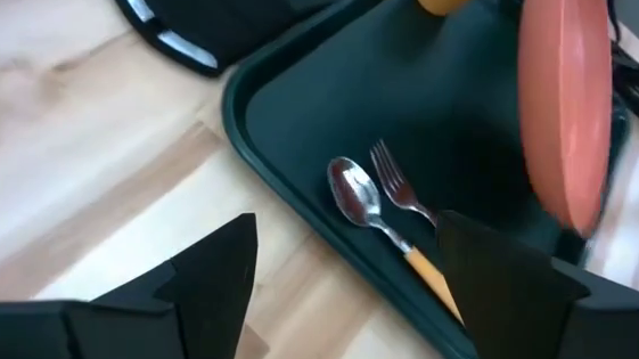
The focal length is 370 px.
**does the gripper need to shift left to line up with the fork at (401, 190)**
no

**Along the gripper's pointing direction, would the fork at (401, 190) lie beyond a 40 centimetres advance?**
no

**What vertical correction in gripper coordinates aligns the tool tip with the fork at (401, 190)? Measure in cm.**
7.7 centimetres down

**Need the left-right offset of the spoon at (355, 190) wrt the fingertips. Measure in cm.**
2.4 centimetres right

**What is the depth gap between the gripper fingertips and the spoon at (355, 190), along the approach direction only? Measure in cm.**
approx. 17.3 centimetres

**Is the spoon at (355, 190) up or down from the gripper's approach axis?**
down

